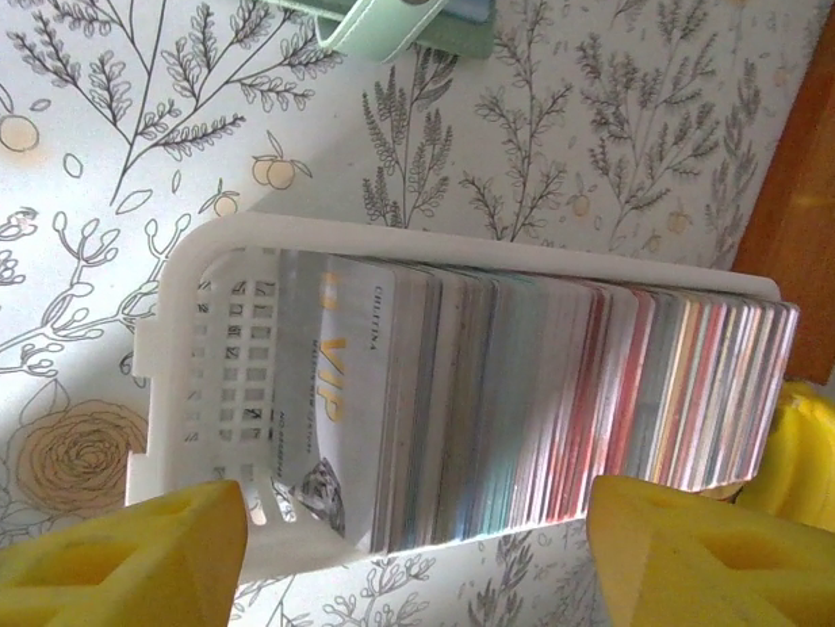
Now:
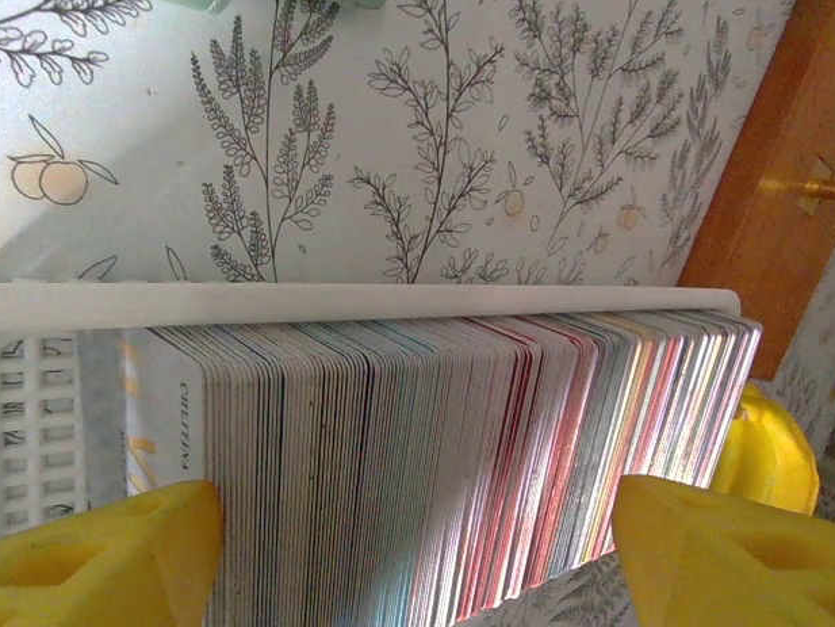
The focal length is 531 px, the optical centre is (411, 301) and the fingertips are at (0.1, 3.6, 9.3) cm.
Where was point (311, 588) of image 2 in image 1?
[447, 452]
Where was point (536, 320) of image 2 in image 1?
[607, 281]
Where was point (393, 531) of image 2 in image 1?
[503, 420]
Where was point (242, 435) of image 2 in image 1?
[414, 323]
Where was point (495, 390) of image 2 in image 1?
[578, 320]
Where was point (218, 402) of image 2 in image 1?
[402, 297]
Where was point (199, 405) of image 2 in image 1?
[390, 299]
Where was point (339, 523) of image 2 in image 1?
[468, 403]
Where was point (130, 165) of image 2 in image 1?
[320, 164]
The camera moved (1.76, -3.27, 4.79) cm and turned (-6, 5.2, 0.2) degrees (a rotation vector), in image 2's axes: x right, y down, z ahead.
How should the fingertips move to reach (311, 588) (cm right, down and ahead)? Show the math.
Same point in image 1: (447, 452)
Lens distortion: small
Without the rotation = (447, 452) rotated by (6, -5.2, -0.2) degrees = (399, 393)
Disparity in y = 393 − 588 = -195 px
Pixels from centre = 393 − 301 = 92 px
Depth = (focal length × move down − pixels from centre × move ahead) ÷ disparity = (531 × (-3.27) − 92 × 4.79) ÷ (-195) = (-1736.37 − 440.68) ÷ (-195) = -2177.05 ÷ (-195) = 11.2 cm
Right of the camera = (x − centre x) × depth ÷ focal length = (311 − 411) × 11.2 ÷ 531 = -2.1 cm
Down from the camera = (y − centre y) × depth ÷ focal length = (588 − 301) × 11.2 ÷ 531 = 6.1 cm
Offset = (right, down, depth) − fingertips = (-2.1, 6.1, 11.2) − (0.1, 3.6, 9.3) = (-2.2, 2.5, 1.9) cm
Is that point where the fingertips would close? no
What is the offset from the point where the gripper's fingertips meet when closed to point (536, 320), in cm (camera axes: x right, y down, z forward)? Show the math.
Same point in image 1: (607, 281)
Lens distortion: small
Without the rotation = (607, 281) rotated by (6, -5.2, -0.2) degrees = (555, 226)
Disparity in y = 226 − 320 = -94 px
Pixels from centre = 226 − 301 = -75 px
Depth = (focal length × move down − pixels from centre × move ahead) ÷ disparity = (531 × (-3.27) − (-75) × 4.79) ÷ (-94) = (-1736.37 − (-359.25)) ÷ (-94) = -1377.12 ÷ (-94) = 14.7 cm
Right of the camera = (x − centre x) × depth ÷ focal length = (536 − 411) × 14.7 ÷ 531 = 3.5 cm
Down from the camera = (y − centre y) × depth ÷ focal length = (320 − 301) × 14.7 ÷ 531 = 0.5 cm
Offset = (right, down, depth) − fingertips = (3.5, 0.5, 14.7) − (0.1, 3.6, 9.3) = (3.4, -3.1, 5.4) cm
Is that point where the fingertips would close? no
